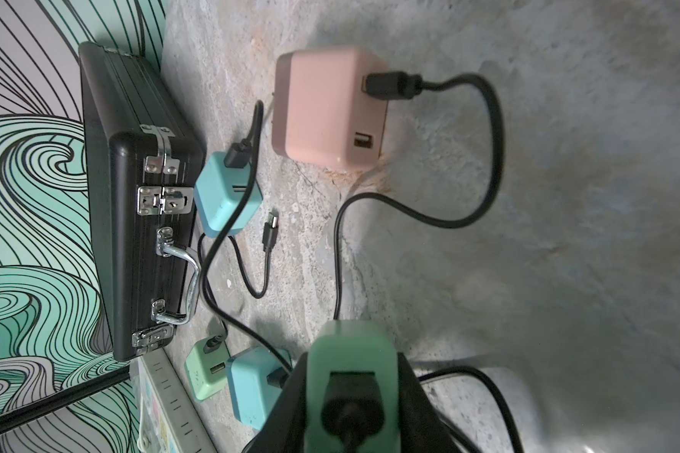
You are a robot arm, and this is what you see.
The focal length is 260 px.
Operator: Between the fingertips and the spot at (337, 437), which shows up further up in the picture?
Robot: The fingertips
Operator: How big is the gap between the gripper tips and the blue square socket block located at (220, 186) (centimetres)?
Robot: Approximately 13.1 centimetres
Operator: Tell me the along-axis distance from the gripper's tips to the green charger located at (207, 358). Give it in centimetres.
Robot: Approximately 9.4 centimetres
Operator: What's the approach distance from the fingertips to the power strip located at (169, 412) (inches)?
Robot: Approximately 5.0 inches
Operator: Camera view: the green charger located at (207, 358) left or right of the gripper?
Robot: Left
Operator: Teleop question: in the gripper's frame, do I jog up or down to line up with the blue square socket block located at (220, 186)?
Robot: Up
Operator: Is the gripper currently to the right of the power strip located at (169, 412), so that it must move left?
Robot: Yep
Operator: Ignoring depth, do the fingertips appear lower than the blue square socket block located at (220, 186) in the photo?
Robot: Yep
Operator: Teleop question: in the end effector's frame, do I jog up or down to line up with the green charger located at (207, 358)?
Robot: Down
